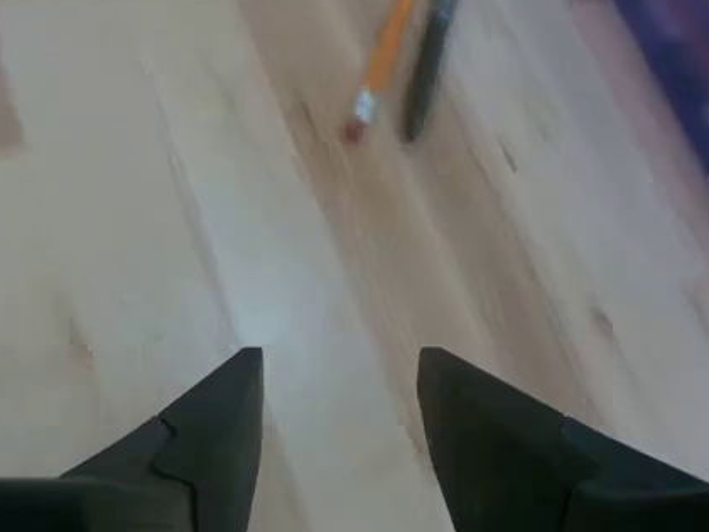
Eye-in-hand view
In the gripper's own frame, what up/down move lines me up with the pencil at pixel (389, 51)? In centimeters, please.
Go 6.3 cm up.
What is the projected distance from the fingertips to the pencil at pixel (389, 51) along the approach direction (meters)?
Estimated 0.148 m.
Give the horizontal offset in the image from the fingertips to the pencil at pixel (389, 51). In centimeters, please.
That's 2.9 cm to the right.
